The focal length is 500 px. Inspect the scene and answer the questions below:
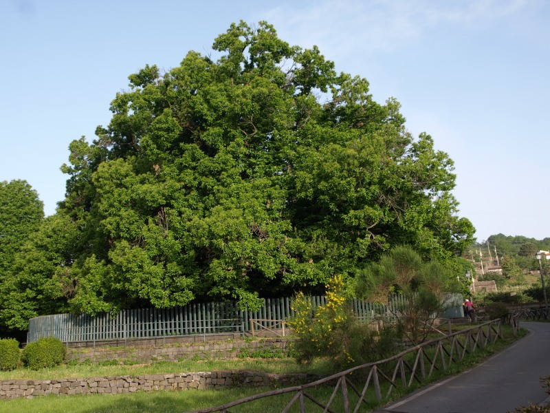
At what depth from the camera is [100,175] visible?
2505 cm

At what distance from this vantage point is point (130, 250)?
22.1 metres

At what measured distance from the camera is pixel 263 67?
87.7 feet

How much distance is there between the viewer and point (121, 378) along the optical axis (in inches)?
647

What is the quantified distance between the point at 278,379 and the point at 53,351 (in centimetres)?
1255

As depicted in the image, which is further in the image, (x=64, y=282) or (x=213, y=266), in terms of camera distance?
(x=64, y=282)

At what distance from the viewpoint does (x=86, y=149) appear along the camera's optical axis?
3069cm

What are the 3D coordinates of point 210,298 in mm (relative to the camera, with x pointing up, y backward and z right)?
(-4625, -25375, -3274)

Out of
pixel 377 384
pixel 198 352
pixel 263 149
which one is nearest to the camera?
pixel 377 384

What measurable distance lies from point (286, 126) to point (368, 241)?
23.4ft

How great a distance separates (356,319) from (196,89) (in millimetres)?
16158

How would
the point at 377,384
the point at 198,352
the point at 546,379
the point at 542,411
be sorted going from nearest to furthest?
the point at 542,411, the point at 546,379, the point at 377,384, the point at 198,352

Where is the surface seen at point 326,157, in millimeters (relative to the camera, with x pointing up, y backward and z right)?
(2086, -21672, 2204)

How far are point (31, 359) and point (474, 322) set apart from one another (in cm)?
2099

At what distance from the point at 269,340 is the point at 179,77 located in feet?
45.4

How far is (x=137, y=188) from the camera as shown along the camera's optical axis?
2342cm

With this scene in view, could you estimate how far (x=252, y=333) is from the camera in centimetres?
2238

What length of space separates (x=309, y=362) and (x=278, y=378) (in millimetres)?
1236

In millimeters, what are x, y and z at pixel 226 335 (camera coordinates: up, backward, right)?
(-5787, -22609, -2176)

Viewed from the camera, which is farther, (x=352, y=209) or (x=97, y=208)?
(x=97, y=208)

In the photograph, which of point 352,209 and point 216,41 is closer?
point 352,209

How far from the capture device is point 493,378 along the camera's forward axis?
12641mm

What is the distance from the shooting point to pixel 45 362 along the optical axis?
22109 mm
